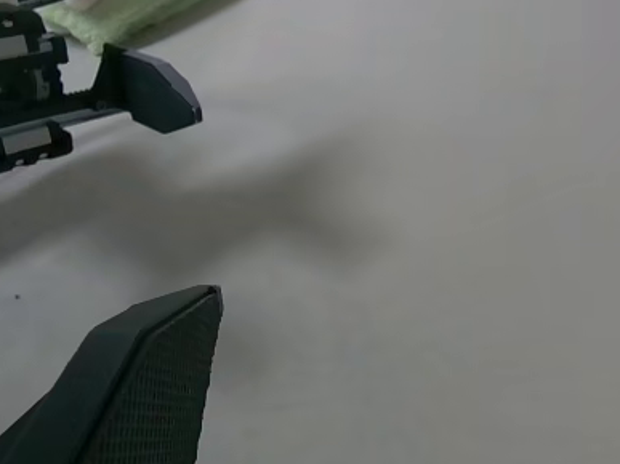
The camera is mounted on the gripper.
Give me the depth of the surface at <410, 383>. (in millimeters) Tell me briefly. 208 mm or so.
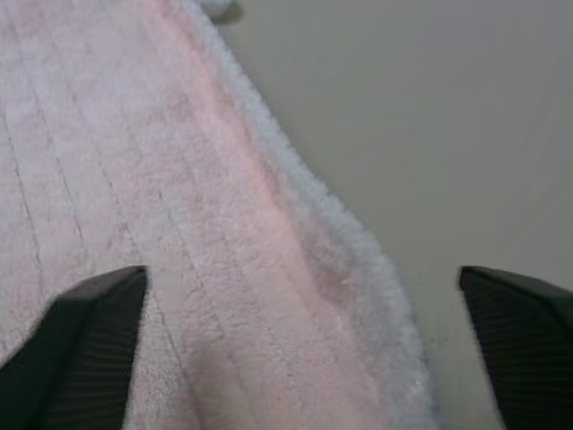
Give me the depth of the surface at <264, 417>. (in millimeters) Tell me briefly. 115 mm or so.
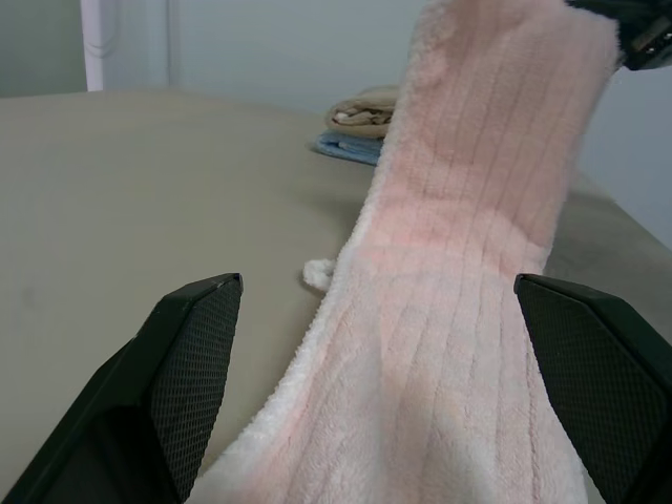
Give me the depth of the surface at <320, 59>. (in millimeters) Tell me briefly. 809 mm or so.
